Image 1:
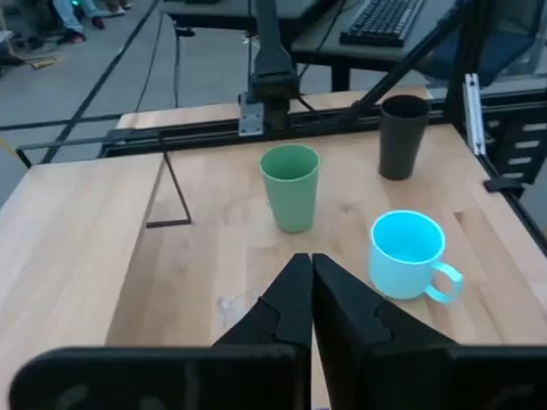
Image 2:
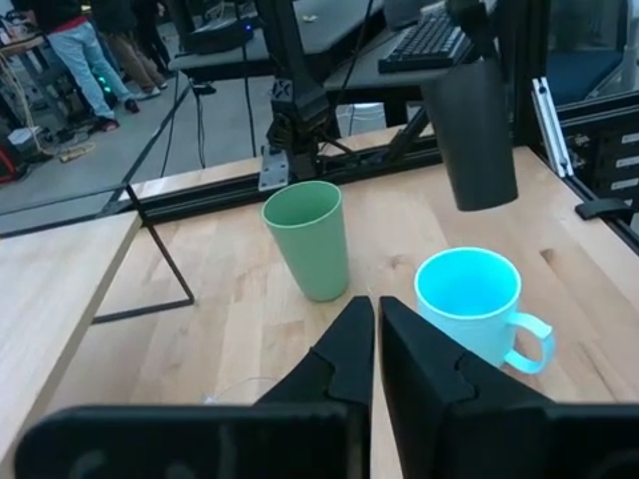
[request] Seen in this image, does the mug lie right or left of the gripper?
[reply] Right.
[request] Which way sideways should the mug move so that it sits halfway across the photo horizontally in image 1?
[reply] Left.
